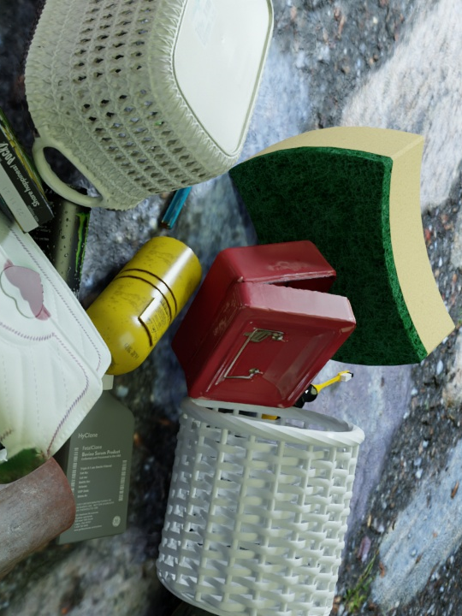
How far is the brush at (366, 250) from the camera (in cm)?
85.6
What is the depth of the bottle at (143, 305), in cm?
72.8
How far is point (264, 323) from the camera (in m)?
0.739
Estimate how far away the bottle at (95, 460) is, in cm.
75.2
